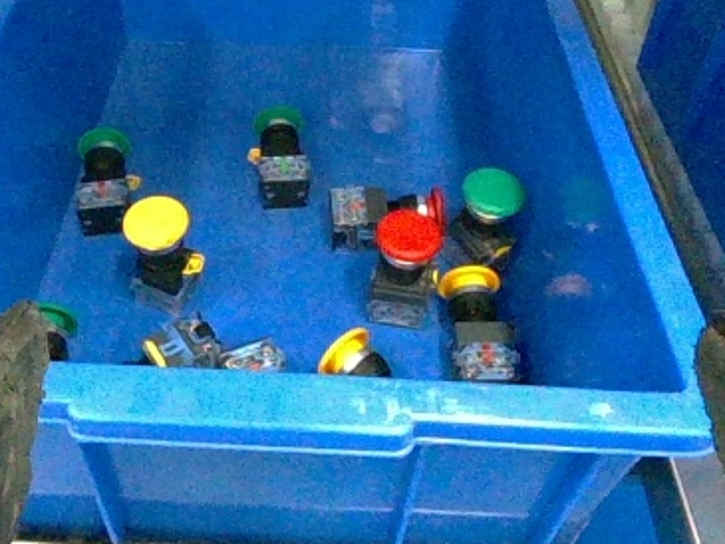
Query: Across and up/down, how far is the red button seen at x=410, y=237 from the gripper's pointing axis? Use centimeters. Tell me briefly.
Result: The gripper should go 6.6cm to the right and 22.1cm down.
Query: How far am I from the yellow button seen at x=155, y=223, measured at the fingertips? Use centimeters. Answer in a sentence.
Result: The straight-line distance between the gripper tips and the yellow button seen at x=155, y=223 is 41.7cm.
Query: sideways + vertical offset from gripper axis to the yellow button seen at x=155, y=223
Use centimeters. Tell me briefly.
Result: Go 9.4cm to the left and 22.1cm down.
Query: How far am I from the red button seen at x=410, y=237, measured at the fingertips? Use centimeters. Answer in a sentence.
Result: The straight-line distance between the gripper tips and the red button seen at x=410, y=237 is 39.9cm.
